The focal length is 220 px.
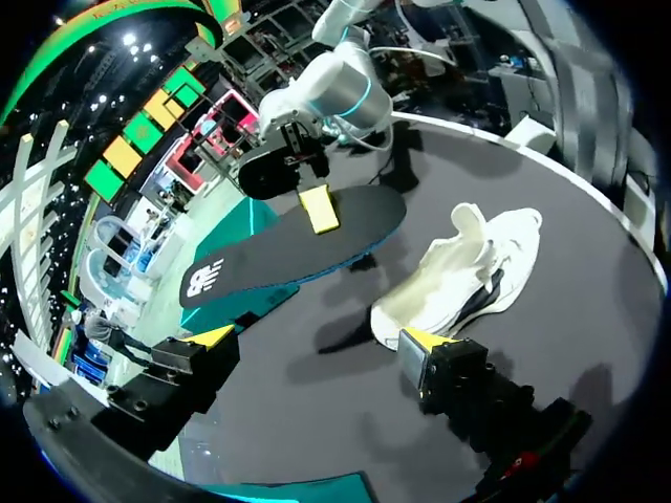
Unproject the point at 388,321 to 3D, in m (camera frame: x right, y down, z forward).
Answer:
(0.065, 0.077, 0.228)

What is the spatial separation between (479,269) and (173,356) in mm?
256

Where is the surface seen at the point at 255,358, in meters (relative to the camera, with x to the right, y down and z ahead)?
(-0.165, 0.245, 0.442)

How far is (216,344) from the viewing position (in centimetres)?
7.7

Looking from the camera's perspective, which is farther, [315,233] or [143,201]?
[143,201]

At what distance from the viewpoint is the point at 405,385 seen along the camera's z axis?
26.1 cm

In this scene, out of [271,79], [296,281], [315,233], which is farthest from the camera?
[271,79]

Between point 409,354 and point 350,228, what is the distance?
117mm

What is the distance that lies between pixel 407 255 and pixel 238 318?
401mm

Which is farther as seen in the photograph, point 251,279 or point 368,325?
point 368,325

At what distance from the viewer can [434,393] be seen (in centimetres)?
6.5

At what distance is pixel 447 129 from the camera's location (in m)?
0.532

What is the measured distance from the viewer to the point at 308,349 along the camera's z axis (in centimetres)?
38.8

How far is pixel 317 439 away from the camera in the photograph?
26.6 cm

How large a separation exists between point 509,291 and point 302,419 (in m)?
0.379

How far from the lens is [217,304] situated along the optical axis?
1.445ft

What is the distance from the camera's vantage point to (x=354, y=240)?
0.177 meters

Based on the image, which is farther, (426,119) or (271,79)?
(271,79)

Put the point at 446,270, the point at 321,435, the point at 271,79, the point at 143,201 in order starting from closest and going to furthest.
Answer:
the point at 446,270, the point at 321,435, the point at 271,79, the point at 143,201

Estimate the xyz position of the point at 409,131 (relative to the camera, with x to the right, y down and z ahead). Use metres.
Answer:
(0.273, -0.402, 0.635)

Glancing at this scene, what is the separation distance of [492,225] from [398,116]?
0.710 m

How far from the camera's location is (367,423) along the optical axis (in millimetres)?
250

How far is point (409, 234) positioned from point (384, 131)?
0.521 metres
